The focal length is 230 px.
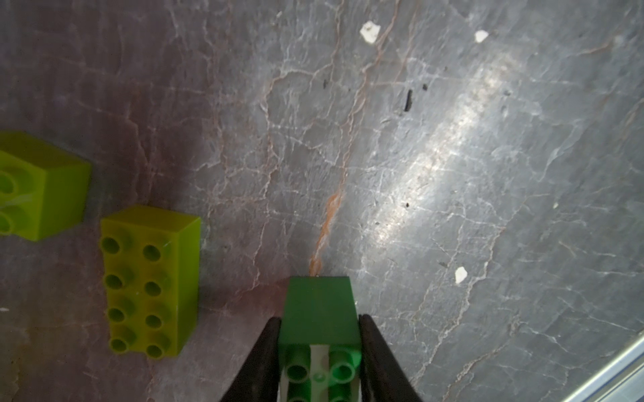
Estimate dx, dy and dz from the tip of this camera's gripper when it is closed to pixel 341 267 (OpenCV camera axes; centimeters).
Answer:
(1.1, -1.7, 2.2)

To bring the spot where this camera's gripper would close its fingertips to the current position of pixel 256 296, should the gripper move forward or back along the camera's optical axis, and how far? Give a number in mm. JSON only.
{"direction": "forward", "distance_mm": 27}

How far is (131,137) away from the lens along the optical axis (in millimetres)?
100

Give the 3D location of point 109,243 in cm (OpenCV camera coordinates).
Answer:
(-8.6, 1.7, 9.2)

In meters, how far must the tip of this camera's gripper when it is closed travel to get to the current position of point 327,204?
0.050

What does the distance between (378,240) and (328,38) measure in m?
0.087

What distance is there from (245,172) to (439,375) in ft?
0.521

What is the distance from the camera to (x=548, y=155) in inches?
3.99

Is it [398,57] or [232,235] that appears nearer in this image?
[398,57]

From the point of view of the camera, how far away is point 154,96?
0.096 metres

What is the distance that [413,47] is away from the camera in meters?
0.090

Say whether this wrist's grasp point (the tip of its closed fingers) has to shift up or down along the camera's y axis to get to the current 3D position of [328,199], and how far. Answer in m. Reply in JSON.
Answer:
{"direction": "up", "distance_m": 0.050}

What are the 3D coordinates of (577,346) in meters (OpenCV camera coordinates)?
(0.149, 0.080, 0.130)

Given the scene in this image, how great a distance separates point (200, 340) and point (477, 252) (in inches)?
6.24

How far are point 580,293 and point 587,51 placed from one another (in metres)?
0.112

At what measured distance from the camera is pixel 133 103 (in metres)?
0.096

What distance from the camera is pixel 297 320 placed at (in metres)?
0.090

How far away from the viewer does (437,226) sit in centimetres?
11.1

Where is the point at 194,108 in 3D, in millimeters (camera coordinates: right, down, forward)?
(-54, -37, 97)

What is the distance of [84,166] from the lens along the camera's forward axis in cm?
10.0

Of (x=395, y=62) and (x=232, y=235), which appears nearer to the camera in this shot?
(x=395, y=62)

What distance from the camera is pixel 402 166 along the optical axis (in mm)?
103

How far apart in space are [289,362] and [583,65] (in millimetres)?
158
